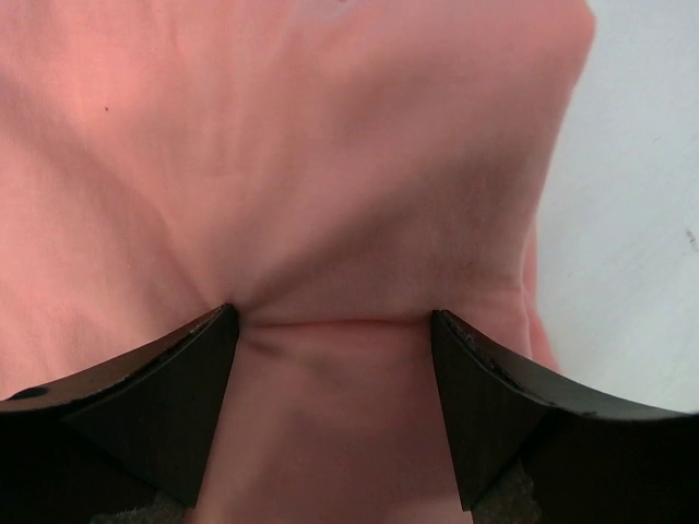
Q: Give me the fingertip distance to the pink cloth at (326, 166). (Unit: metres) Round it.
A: 0.05
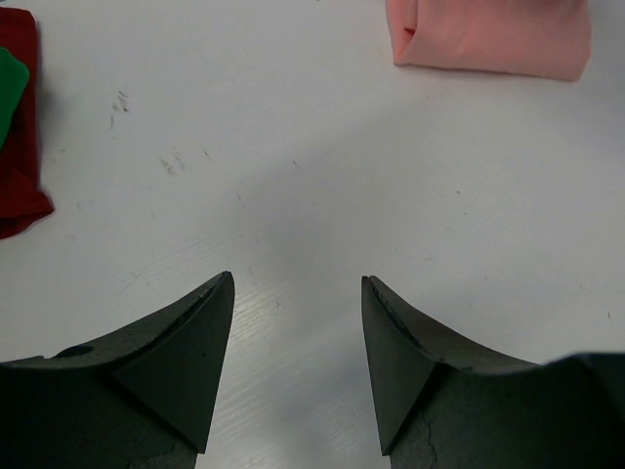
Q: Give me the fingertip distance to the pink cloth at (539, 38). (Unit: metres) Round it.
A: 0.43
